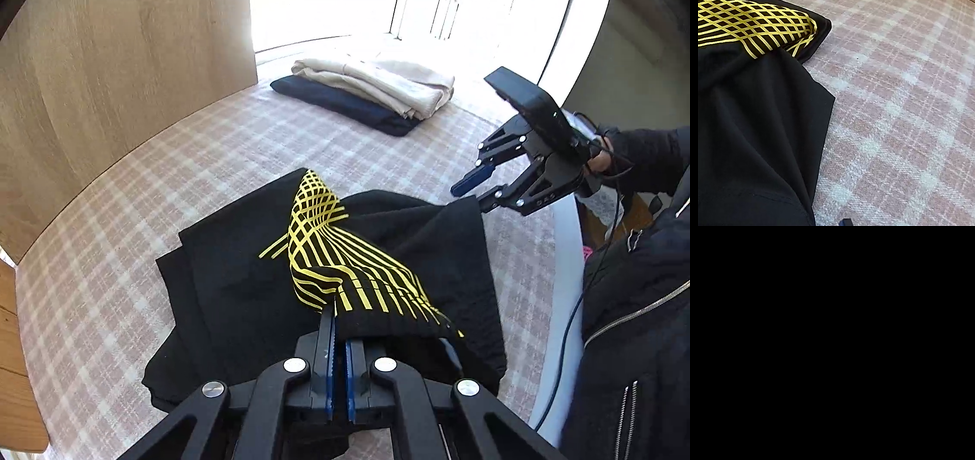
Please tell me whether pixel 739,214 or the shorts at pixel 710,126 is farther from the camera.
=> the shorts at pixel 710,126
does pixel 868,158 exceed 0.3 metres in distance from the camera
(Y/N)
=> N
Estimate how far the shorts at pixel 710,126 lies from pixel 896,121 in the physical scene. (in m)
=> 0.137 metres
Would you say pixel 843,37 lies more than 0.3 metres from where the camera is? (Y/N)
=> N
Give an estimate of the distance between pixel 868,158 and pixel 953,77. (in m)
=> 0.122 metres
